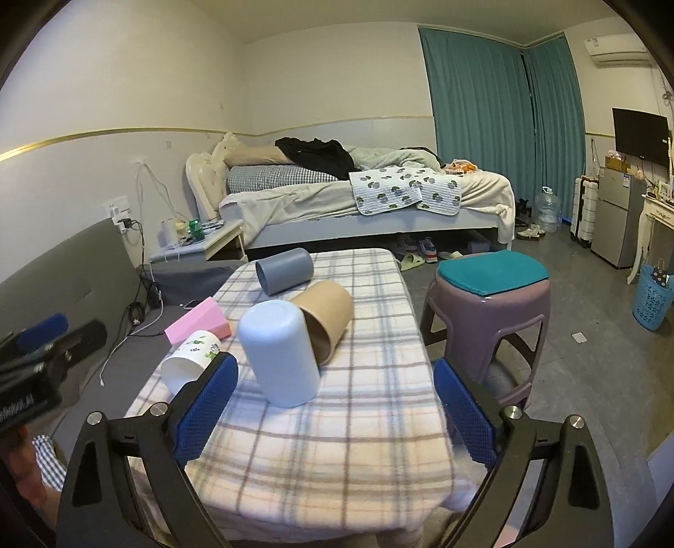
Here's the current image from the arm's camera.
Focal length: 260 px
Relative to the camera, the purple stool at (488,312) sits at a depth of 0.5 m.
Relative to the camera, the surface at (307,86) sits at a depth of 2.4 m.
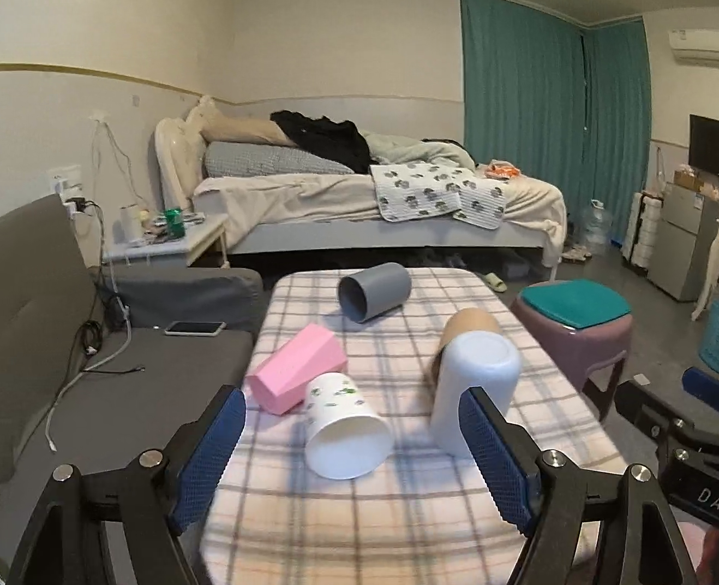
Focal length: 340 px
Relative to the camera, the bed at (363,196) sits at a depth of 1.5 m.
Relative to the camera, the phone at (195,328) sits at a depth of 0.8 m.
